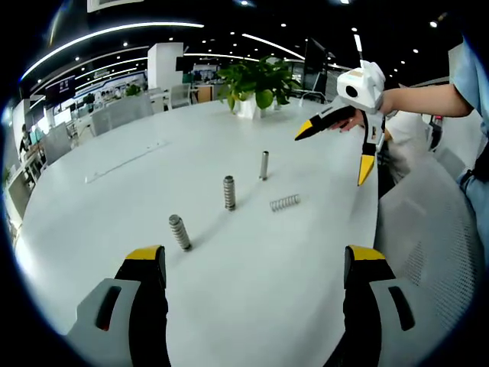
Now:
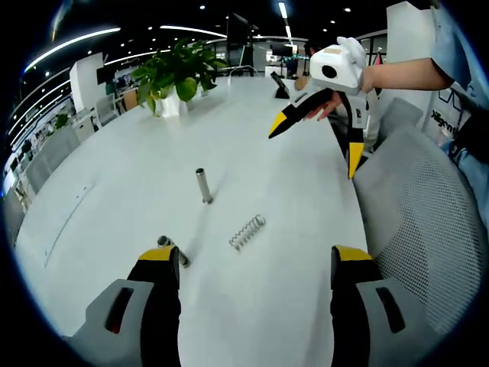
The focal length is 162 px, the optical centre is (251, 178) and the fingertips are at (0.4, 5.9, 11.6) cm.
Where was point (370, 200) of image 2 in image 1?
[391, 219]
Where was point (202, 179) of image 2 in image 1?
[266, 159]
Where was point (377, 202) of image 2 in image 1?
[397, 222]
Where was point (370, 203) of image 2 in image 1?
[391, 222]
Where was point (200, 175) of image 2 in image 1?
[265, 155]
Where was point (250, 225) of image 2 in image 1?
[288, 199]
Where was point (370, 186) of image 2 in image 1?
[394, 208]
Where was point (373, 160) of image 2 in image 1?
[398, 187]
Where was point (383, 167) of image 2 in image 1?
[405, 192]
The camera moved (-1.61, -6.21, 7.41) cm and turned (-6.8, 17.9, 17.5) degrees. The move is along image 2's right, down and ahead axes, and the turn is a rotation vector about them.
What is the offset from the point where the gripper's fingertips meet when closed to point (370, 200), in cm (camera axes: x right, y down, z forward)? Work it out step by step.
Match in image 1: (391, 219)
Lens distortion: too large to triangulate
Depth: about 21.4 cm
Right of the camera: about 19.9 cm
Down from the camera: about 3.7 cm
From the fingertips = (right, down, depth) - fingertips = (19.9, 3.7, 21.4) - (0.4, 5.9, 11.6) = (19.5, -2.2, 9.8) cm
Is that point where the fingertips would close? no
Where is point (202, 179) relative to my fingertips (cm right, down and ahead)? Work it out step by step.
Match in image 1: (266, 159)
Lens distortion: small
Without the rotation = (266, 159) rotated by (6.8, -17.9, -17.5) degrees = (205, 143)
Shift in y = 143 - 179 = -36 px
Pixels from centre = 143 - 178 = -35 px
Depth = (focal length * move down - pixels from centre * move ahead) / shift = (162 * (-6.21) - (-35) * 7.41) / (-36) = (-1006.02 - (-259.35)) / (-36) = -746.67 / (-36) = 20.7 cm
Right of the camera = (x - centre x) * depth / focal length = (202 - 251) * 20.7 / 162 = -6.3 cm
Down from the camera = (y - centre y) * depth / focal length = (179 - 178) * 20.7 / 162 = 0.1 cm
From the fingertips = (right, down, depth) - fingertips = (-6.3, 0.1, 20.7) - (0.4, 5.9, 11.6) = (-6.7, -5.8, 9.1) cm
Is that point where the fingertips would close? no
